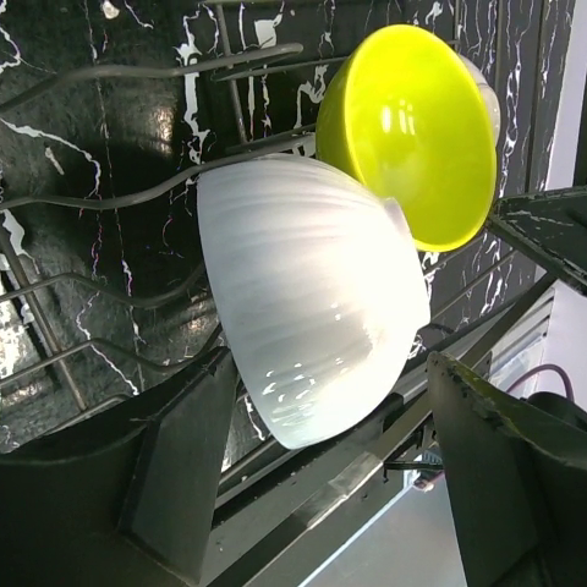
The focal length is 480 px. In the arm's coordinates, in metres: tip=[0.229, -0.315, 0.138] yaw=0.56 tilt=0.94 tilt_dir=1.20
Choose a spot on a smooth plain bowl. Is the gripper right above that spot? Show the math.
Smooth plain bowl: pixel (402, 119)
Where the gripper would land: (334, 359)
Gap right in the picture ≈ 0.140 m
Gap up in the picture ≈ 0.071 m
Picture right, in the arm's axes = (cos(yaw), sin(yaw)) = (cos(0.56), sin(0.56)) = (0.847, 0.531)
Picture up, in the arm's axes = (-sin(yaw), cos(yaw)) = (-0.531, 0.847)
Move = gap right × picture right + gap up × picture up = 0.140 × (0.847, 0.531) + 0.071 × (-0.531, 0.847) = (0.081, 0.134) m
New position = tip + move = (0.229, -0.315) + (0.081, 0.134) = (0.310, -0.181) m
Length of the move = √(0.081² + 0.134²) = 0.157 m
Lined up (within 0.02 m)? 0.157 ≥ 0.02, so no
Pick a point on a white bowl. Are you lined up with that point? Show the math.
White bowl: pixel (316, 275)
Where the gripper would land: (334, 359)
Gap right in the picture ≈ -0.002 m
Gap up in the picture ≈ 0.026 m
Picture right, in the arm's axes = (cos(yaw), sin(yaw)) = (cos(0.56), sin(0.56)) = (0.847, 0.531)
Picture up, in the arm's axes = (-sin(yaw), cos(yaw)) = (-0.531, 0.847)
Move = gap right × picture right + gap up × picture up = -0.002 × (0.847, 0.531) + 0.026 × (-0.531, 0.847) = (-0.015, 0.021) m
New position = tip + move = (0.229, -0.315) + (-0.015, 0.021) = (0.214, -0.294) m
Length of the move = √((-0.015)² + 0.021²) = 0.026 m
Lined up (within 0.02 m)? 0.026 ≥ 0.02, so no
